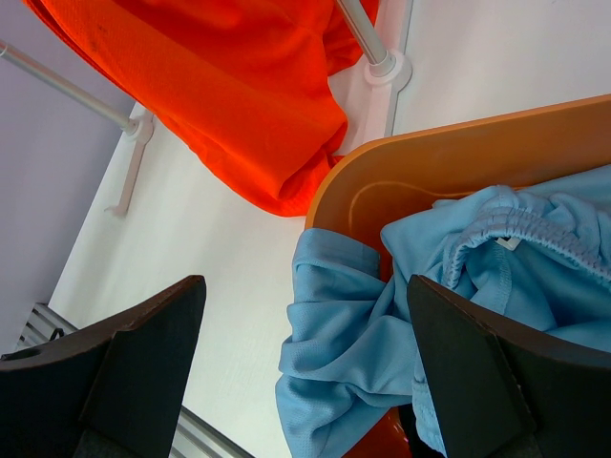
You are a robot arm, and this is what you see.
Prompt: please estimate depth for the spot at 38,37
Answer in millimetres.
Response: 678

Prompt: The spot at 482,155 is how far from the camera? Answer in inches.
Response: 11.5

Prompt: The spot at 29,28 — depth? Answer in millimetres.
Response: 665

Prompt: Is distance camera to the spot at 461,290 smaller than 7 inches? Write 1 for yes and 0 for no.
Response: 0

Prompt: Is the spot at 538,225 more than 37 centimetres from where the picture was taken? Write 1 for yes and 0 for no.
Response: 0

